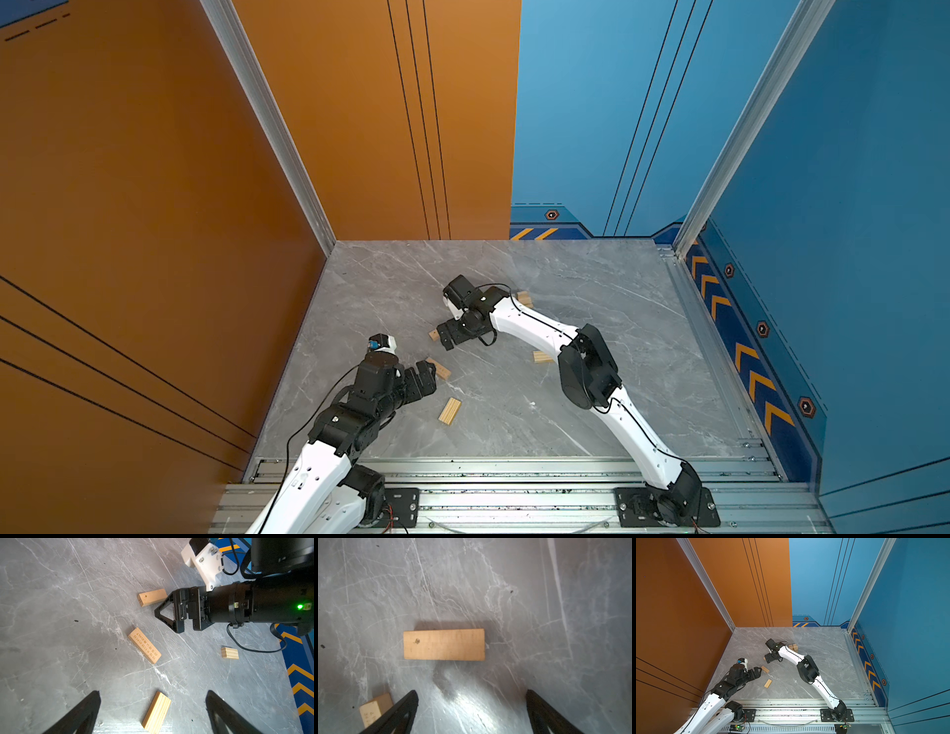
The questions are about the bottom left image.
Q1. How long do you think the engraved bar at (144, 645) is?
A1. 7.5 cm

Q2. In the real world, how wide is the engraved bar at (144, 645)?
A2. 2.7 cm

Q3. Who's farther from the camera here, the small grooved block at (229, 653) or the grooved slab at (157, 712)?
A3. the small grooved block

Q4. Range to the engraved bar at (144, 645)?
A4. 22.2 cm

